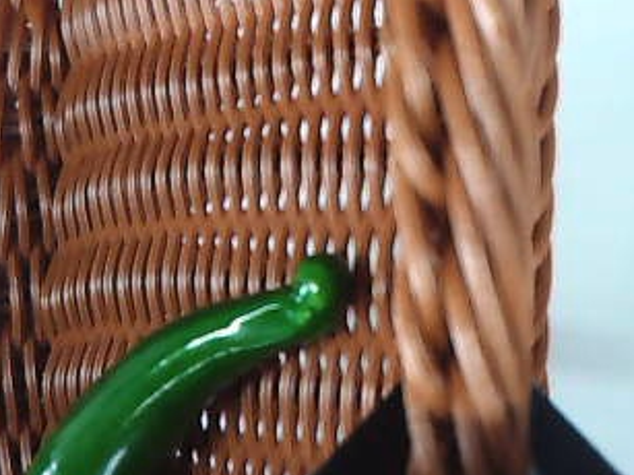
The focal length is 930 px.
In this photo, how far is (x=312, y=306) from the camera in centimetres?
18.3

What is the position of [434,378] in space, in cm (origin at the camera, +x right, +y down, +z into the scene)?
(1.2, 1.5, 9.7)

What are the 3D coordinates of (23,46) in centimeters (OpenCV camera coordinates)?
(-7.6, -5.1, 26.1)

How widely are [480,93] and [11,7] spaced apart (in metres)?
0.197

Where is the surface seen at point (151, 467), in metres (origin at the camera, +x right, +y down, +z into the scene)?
(-0.034, 0.048, 0.204)

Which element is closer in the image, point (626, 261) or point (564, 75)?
point (626, 261)

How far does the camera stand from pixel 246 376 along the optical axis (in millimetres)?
208

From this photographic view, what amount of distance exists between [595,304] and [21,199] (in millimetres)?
164

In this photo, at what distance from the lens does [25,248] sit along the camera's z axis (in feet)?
0.859

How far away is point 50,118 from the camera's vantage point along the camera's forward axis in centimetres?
26.3

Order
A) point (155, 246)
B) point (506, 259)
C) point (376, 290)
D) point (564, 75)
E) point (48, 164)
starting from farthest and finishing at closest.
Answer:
point (564, 75), point (48, 164), point (155, 246), point (376, 290), point (506, 259)

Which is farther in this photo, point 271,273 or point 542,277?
point 271,273

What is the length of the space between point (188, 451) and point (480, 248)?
0.141 metres

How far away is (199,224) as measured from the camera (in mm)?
221

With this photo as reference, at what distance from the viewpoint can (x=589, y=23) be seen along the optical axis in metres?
0.299

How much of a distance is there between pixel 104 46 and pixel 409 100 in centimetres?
16.7

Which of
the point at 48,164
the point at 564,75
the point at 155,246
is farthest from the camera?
the point at 564,75

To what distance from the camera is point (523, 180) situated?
0.314 ft

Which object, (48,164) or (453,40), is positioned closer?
(453,40)

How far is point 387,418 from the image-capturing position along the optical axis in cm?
10.9

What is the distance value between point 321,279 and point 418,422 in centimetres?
8.7

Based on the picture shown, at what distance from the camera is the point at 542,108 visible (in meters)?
0.105

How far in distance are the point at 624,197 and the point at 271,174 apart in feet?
0.416
